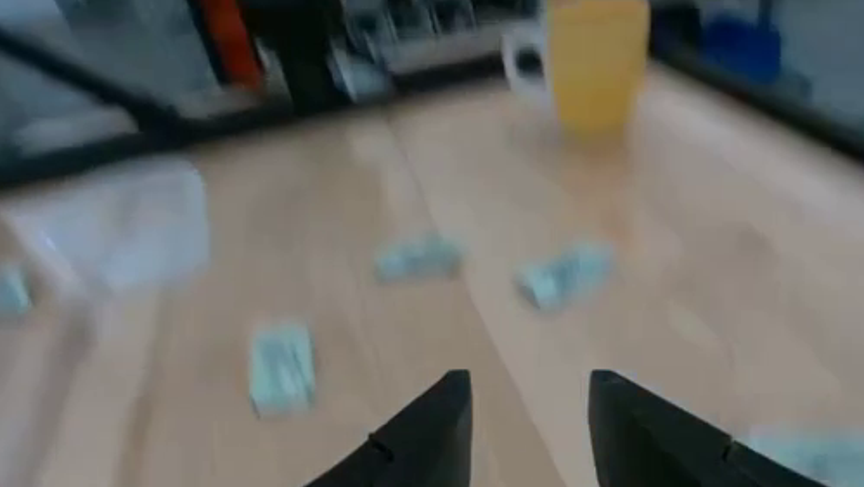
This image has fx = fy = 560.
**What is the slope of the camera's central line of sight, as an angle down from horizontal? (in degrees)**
33

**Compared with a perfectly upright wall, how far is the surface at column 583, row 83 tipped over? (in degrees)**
8

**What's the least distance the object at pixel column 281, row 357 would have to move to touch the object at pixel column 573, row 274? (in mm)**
122

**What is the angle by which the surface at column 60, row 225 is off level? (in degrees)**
0

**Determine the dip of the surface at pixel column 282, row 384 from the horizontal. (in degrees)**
4

